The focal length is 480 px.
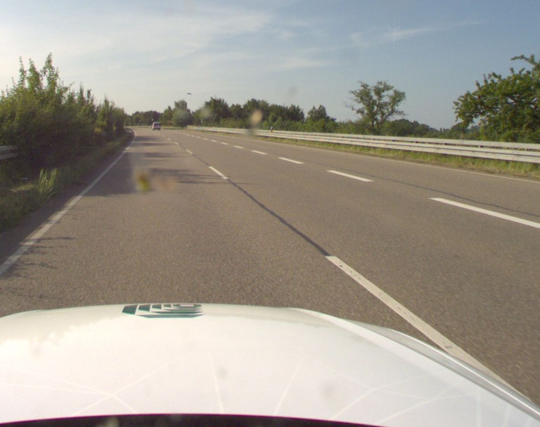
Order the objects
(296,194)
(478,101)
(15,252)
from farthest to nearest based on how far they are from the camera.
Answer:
(478,101) > (296,194) > (15,252)

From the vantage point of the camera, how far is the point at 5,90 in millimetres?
11883

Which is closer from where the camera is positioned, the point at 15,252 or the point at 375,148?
the point at 15,252

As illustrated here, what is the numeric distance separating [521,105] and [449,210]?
27.2 m

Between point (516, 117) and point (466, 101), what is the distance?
2.88 meters

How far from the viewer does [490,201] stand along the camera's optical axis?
10.9 m

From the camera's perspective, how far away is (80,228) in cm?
693

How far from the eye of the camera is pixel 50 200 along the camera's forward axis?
930 centimetres

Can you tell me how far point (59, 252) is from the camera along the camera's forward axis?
5.66 metres

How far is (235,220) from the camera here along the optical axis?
7963 mm

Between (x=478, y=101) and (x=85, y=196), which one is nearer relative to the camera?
(x=85, y=196)

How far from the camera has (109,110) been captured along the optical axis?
3503 cm

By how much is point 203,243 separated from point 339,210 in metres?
3.50

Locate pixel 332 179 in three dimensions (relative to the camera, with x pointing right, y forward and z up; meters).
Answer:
(1.59, 14.20, 0.96)

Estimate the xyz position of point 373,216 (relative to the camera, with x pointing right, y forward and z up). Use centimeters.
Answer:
(160, 881, 0)

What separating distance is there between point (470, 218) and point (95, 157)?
1477 centimetres

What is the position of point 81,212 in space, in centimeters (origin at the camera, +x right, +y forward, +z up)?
(-338, 833, -4)

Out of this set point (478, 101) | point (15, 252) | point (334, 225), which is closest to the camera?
point (15, 252)

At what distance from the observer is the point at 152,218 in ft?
26.2

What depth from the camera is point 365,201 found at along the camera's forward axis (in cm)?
1050

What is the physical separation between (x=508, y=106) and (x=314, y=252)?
101 feet

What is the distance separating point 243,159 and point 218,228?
567 inches

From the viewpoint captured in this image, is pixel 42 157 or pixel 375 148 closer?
pixel 42 157
